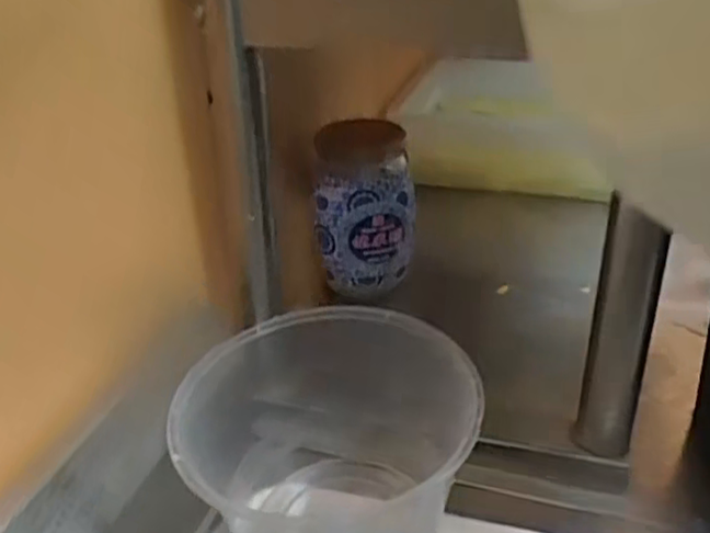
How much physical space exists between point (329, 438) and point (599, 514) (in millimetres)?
200

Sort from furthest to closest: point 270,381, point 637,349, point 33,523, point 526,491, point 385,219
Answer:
1. point 385,219
2. point 270,381
3. point 526,491
4. point 637,349
5. point 33,523

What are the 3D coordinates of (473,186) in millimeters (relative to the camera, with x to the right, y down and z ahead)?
(172, -115, 1087)

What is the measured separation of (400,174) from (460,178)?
14.16 inches

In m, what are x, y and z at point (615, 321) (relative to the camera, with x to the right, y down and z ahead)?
(0.161, 0.034, 0.466)

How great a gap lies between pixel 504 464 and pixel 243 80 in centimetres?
31.9

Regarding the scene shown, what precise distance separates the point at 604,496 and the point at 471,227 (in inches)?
18.33

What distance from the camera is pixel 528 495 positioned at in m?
0.519

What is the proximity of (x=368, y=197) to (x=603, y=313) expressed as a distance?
11.39 inches

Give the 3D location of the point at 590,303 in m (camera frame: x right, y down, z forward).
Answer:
(0.238, 0.037, 0.762)

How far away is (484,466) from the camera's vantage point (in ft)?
1.755

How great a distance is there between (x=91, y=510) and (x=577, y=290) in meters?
0.550

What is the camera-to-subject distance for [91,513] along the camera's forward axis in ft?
1.265

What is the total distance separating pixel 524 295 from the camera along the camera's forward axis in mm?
762

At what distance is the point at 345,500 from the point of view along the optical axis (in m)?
0.505

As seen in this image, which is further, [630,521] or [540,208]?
[540,208]

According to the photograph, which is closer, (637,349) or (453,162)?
(637,349)

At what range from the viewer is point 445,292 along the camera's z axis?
2.529 feet

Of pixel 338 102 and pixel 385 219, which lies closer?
pixel 385 219

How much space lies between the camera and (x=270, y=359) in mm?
562

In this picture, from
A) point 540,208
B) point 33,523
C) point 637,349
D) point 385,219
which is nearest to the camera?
point 33,523

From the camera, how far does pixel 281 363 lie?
1.834 ft

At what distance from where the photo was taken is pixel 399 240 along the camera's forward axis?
723 mm
